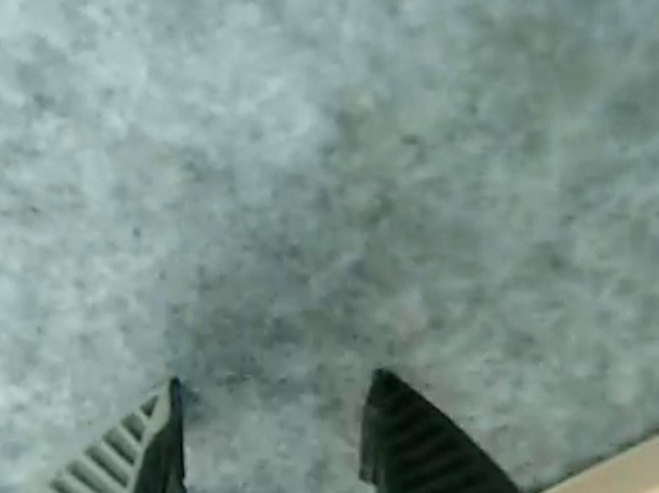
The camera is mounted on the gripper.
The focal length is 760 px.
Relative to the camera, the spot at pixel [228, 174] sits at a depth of 9.2 centimetres.
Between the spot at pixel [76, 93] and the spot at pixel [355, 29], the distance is 3.2 centimetres.
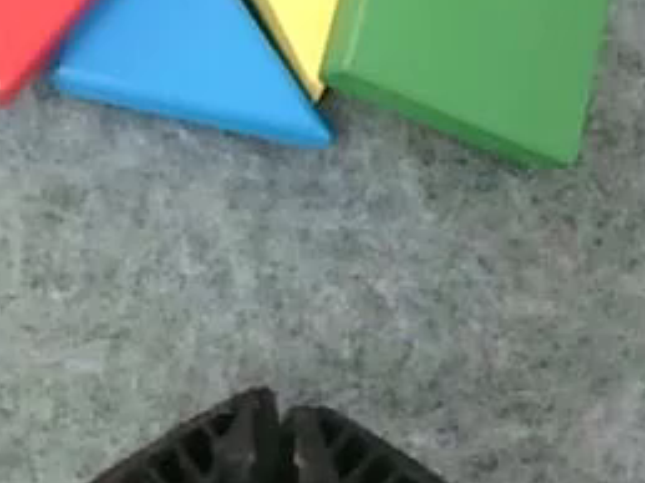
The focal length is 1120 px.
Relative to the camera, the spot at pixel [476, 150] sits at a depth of 15.0 centimetres.
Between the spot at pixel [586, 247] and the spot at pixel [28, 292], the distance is 7.3 centimetres.
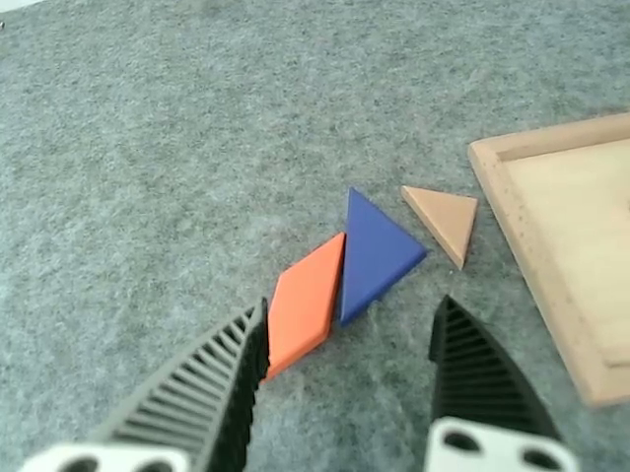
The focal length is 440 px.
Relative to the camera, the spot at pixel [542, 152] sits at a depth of 20.8 centimetres.
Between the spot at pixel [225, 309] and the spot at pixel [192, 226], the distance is 5.0 centimetres.
